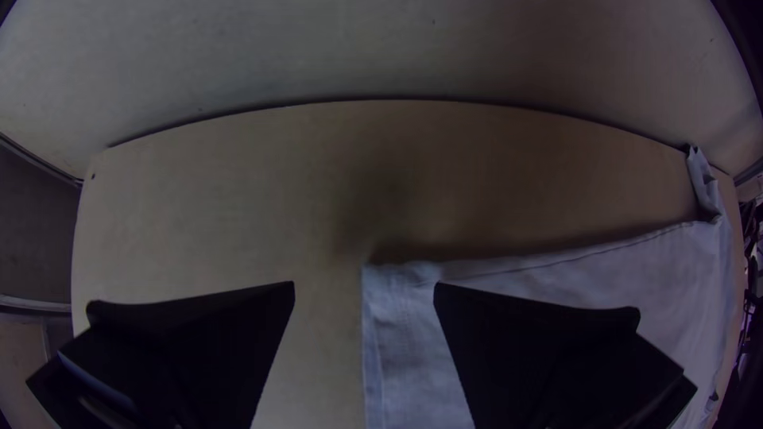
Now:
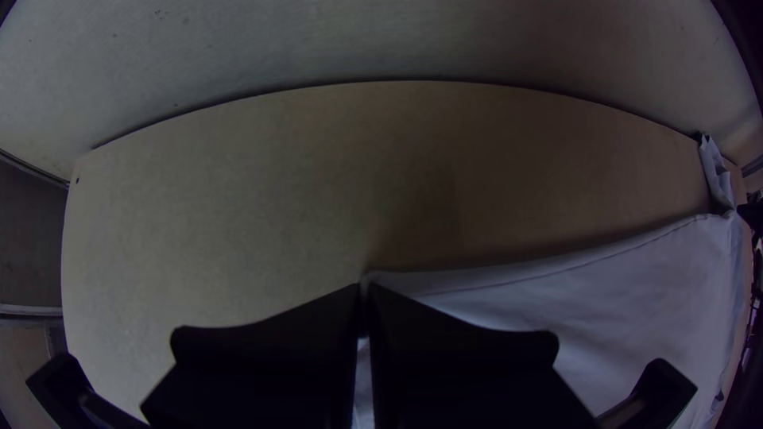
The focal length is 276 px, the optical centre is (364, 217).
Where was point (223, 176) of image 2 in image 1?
[252, 178]
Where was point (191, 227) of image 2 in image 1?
[218, 223]
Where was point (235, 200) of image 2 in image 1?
[263, 200]
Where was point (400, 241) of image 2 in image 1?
[412, 239]
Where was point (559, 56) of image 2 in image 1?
[553, 78]
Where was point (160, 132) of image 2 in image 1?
[185, 134]
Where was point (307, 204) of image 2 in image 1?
[331, 205]
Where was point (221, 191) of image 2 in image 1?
[249, 191]
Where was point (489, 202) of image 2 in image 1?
[488, 207]
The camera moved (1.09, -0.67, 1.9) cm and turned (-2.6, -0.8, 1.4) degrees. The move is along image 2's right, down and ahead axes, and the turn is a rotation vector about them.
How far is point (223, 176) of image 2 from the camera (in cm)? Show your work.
Same point in image 1: (252, 178)
Lens distortion: too large to triangulate
Depth ≈ 13.5 cm
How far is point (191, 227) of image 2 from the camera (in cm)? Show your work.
Same point in image 1: (218, 223)
Lens distortion: too large to triangulate
Depth ≈ 13.0 cm
